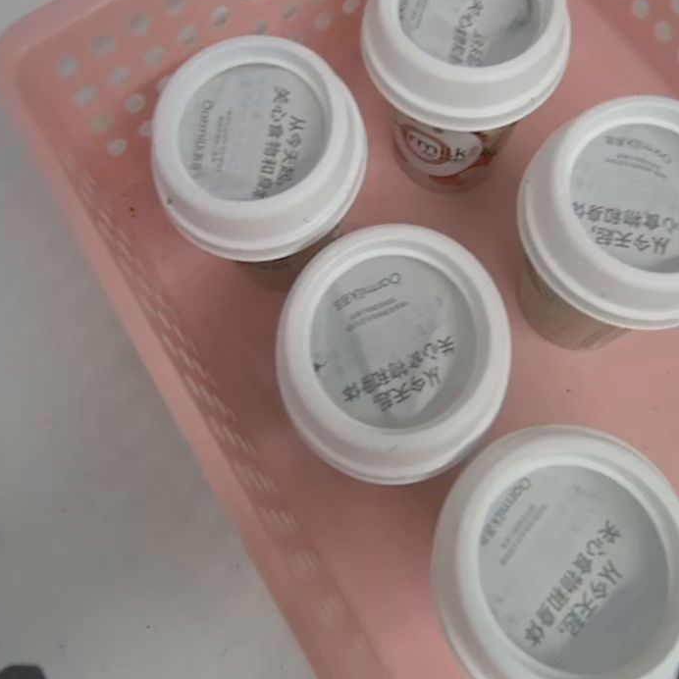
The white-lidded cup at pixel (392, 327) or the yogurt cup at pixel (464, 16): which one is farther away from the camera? Looks like the yogurt cup.
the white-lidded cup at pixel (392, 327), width The white-lidded cup at pixel (392, 327): about 2.7 inches.
